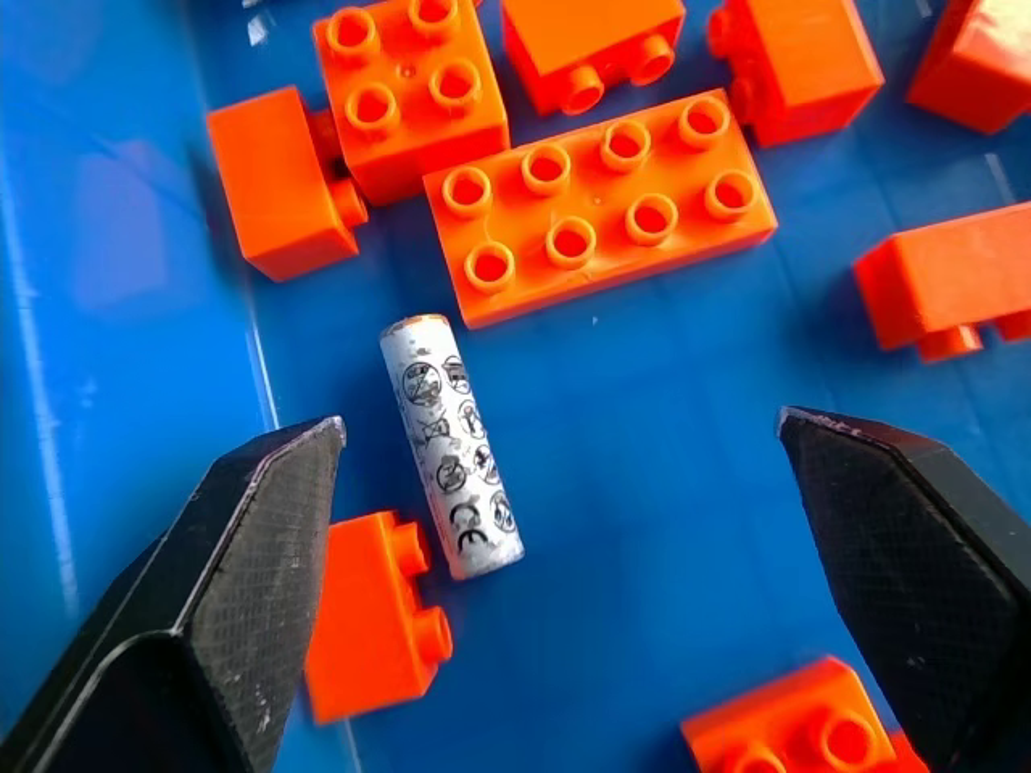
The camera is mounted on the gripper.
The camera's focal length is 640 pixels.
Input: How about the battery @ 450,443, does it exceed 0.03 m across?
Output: No
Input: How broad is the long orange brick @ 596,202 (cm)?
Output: Close to 3.0 cm.
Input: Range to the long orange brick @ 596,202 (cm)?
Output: Somewhere near 11.9 cm.
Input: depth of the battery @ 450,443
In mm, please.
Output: About 110 mm.
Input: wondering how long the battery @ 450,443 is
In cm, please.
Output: That's around 4.6 cm.
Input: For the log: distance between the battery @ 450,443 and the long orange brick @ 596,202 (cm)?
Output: That's roughly 5.3 cm.
